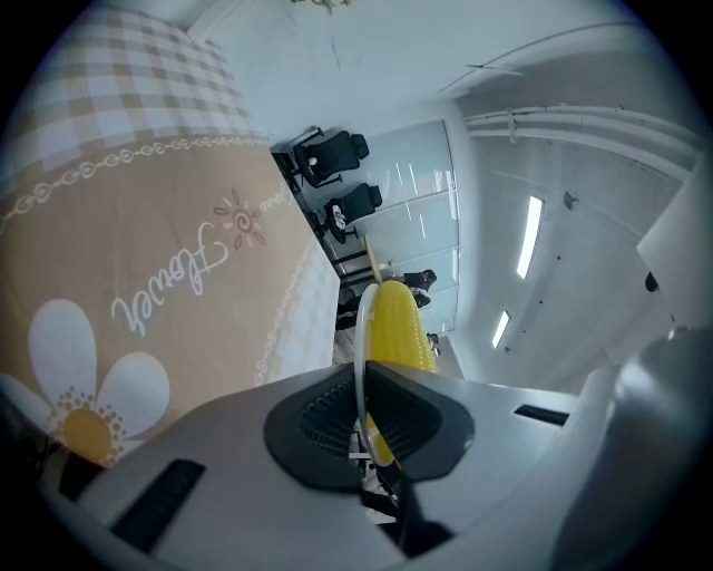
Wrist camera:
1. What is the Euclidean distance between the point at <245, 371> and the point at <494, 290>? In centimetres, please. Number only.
452.3
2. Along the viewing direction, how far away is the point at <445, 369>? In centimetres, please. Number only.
412.4
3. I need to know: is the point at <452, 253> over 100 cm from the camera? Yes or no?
Yes.
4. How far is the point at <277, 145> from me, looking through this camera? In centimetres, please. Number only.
146.9
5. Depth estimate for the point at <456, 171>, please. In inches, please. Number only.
85.5
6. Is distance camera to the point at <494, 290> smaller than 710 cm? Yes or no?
Yes.
